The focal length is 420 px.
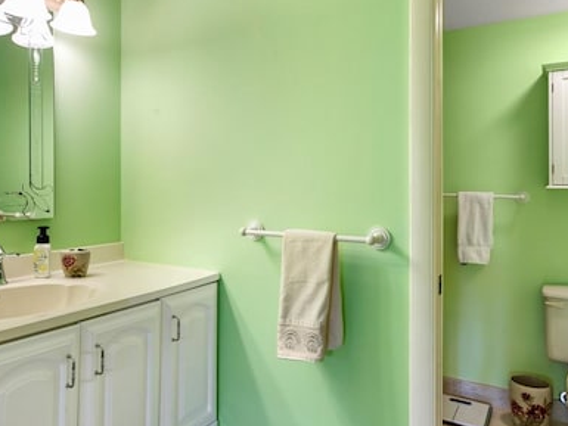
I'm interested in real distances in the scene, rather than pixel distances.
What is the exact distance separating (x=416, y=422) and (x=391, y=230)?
59cm

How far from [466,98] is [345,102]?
1490 mm

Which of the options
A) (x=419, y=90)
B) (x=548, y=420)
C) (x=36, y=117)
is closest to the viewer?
(x=419, y=90)

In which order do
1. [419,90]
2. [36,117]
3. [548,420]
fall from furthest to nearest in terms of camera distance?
[548,420] → [36,117] → [419,90]

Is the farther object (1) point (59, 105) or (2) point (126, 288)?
(1) point (59, 105)

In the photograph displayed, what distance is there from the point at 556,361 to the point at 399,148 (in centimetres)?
179

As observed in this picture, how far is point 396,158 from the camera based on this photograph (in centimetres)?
137

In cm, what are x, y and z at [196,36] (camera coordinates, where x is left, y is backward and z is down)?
(37, -171, -75)

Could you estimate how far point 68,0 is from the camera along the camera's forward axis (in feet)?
5.15

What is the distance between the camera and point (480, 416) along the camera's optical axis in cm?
245

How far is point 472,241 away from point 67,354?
6.89ft

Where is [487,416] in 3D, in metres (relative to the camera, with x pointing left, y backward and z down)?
(-1.12, -2.45, 1.12)

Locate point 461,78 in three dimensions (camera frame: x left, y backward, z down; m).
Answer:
(-1.08, -2.58, -0.83)

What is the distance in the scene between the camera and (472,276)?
2595mm

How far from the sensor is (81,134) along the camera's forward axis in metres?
1.78

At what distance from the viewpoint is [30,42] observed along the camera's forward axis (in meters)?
1.57

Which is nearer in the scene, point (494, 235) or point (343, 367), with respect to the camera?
point (343, 367)

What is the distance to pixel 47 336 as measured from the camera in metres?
1.10

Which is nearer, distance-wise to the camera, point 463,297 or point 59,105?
point 59,105

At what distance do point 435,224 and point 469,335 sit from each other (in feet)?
5.23

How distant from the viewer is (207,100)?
1698 mm

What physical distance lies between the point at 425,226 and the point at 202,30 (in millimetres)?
1176

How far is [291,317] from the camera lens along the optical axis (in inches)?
56.5
